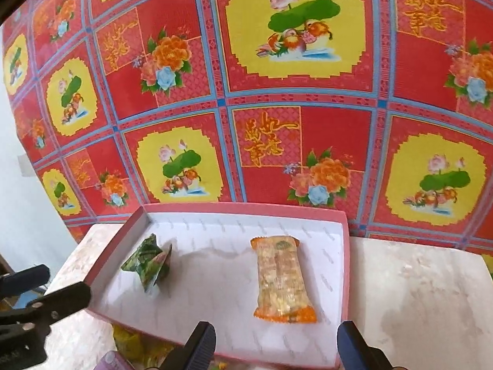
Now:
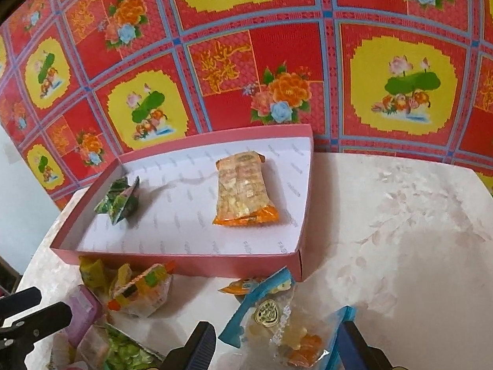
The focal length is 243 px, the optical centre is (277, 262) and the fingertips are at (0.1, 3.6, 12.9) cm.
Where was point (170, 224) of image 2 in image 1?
[206, 303]
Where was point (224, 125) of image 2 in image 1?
[259, 198]
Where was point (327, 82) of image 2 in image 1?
[367, 173]
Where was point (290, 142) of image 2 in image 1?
[322, 225]
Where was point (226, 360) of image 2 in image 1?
out of view
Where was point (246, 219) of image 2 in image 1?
[287, 318]
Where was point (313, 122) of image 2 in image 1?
[346, 208]
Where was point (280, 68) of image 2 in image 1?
[325, 153]
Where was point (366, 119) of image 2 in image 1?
[396, 210]
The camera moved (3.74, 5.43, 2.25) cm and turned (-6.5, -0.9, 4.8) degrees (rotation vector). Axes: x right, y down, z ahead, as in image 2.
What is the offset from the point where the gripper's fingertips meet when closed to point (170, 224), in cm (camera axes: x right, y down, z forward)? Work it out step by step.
Same point in image 1: (206, 303)
Lens distortion: too large to triangulate
Depth ≈ 21.0 cm
Right of the camera ≈ -10.1 cm
Down from the camera ≈ -3.5 cm
From the fingertips = (right, down, depth) - fingertips = (-10.1, -3.5, 21.0) - (0.1, 3.6, 12.9) = (-10.2, -7.1, 8.1) cm
Is that point where the fingertips would close? no
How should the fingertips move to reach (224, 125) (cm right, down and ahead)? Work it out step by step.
Same point in image 1: (259, 198)
Lens distortion: too large to triangulate
Depth ≈ 24.2 cm
Right of the camera ≈ -6.1 cm
Down from the camera ≈ -15.7 cm
From the fingertips = (right, down, depth) - fingertips = (-6.1, -15.7, 24.2) - (0.1, 3.6, 12.9) = (-6.2, -19.3, 11.3) cm
Is that point where the fingertips would close? no
